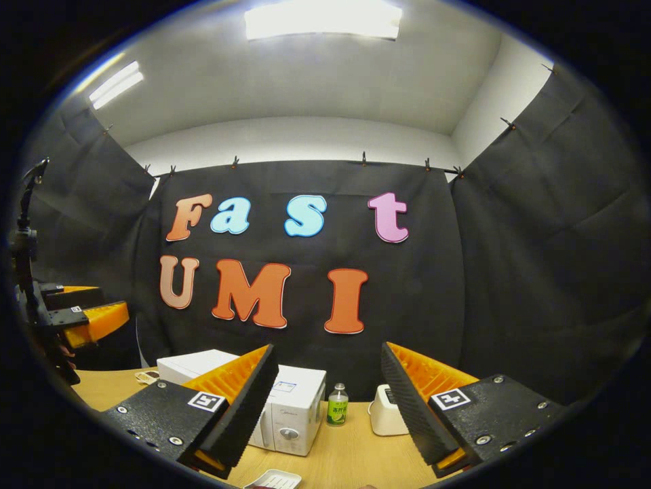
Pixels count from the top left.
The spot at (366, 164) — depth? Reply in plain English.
From where the picture was taken, the spot at (366, 164) is about 41.1 inches away.
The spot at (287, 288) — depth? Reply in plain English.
From where the picture was taken, the spot at (287, 288) is about 33.1 inches away.
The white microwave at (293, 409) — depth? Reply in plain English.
From where the picture was taken, the white microwave at (293, 409) is about 11.7 inches away.
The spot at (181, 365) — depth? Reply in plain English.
From where the picture was taken, the spot at (181, 365) is about 15.6 inches away.
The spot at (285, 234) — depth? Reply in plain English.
From where the picture was taken, the spot at (285, 234) is about 36.3 inches away.
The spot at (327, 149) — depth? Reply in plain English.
From where the picture was taken, the spot at (327, 149) is about 66.3 inches away.
